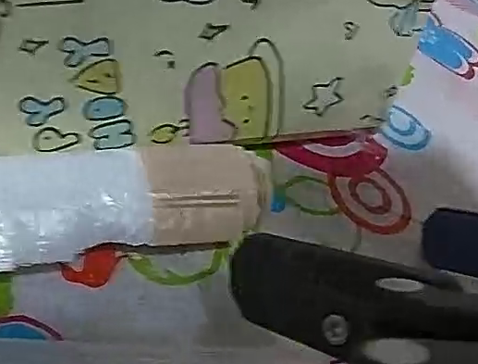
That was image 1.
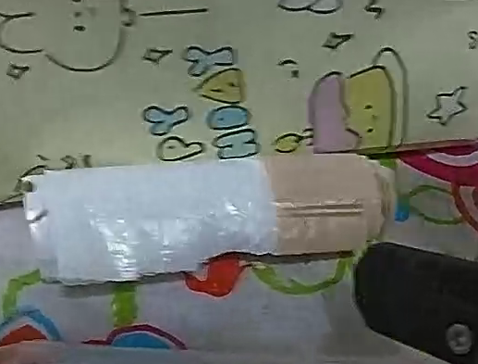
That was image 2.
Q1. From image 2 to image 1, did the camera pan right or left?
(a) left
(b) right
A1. b

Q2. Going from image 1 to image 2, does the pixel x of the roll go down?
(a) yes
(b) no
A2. b

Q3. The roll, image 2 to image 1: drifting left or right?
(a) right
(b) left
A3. b

